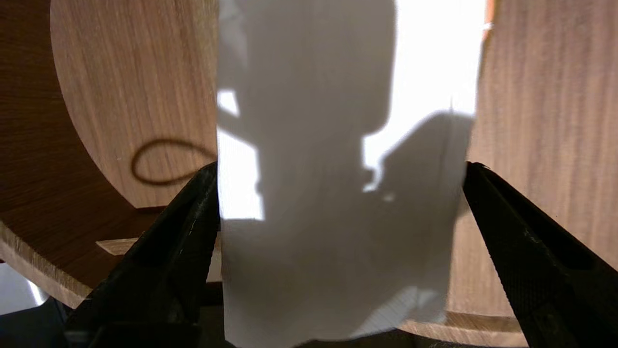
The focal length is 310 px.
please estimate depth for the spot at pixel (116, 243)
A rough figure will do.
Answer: 25 centimetres
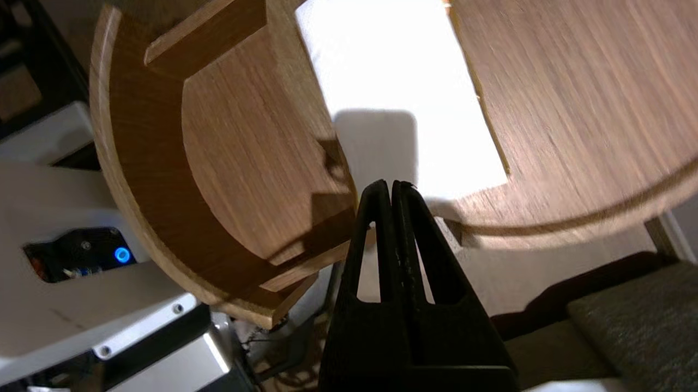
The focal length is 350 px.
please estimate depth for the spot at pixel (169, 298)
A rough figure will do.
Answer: 37 centimetres
